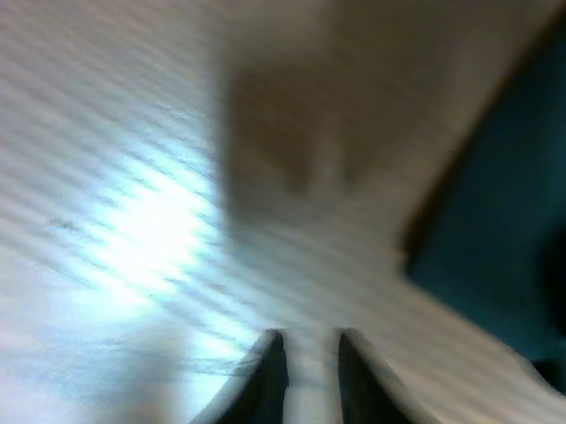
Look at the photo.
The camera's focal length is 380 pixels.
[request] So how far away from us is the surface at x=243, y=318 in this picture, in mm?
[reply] It's roughly 142 mm from the lens.
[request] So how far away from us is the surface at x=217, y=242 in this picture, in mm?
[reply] It's roughly 132 mm from the lens.
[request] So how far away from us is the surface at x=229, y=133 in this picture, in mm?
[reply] It's roughly 120 mm from the lens.
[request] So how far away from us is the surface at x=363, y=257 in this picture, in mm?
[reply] It's roughly 137 mm from the lens.
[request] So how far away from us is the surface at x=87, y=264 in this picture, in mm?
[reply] It's roughly 132 mm from the lens.
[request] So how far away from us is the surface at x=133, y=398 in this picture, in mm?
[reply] It's roughly 151 mm from the lens.
